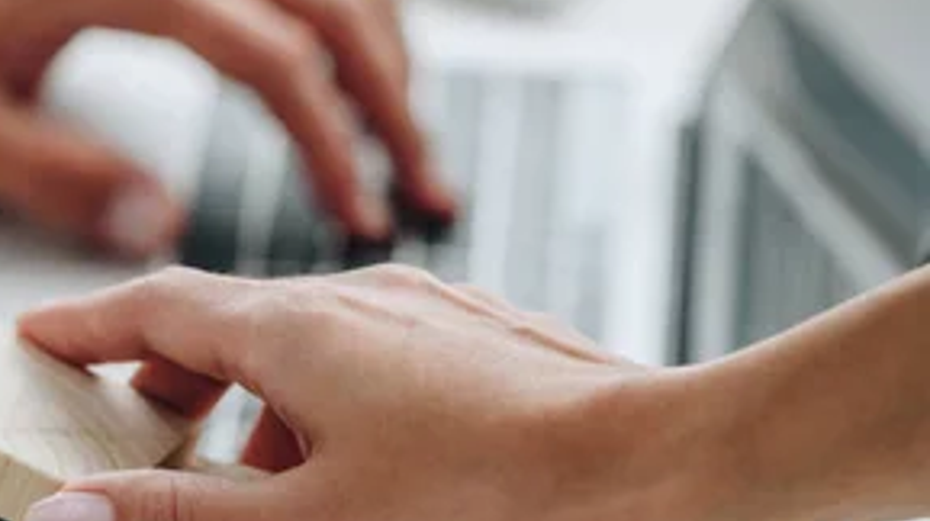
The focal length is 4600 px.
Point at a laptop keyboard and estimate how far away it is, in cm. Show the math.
Location: (484, 155)
Edges: (194, 204), (619, 184)
Span in the image = sqrt((619 - 194)**2 + (204 - 184)**2) = 425 px
Actual span ~ 11.0 cm
Depth = focal length * actual span / span in the image = 4600 * 11.0 / 425 = 119.1 cm
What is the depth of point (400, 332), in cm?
85.5
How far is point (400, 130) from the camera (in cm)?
117.3
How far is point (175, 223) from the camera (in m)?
1.163
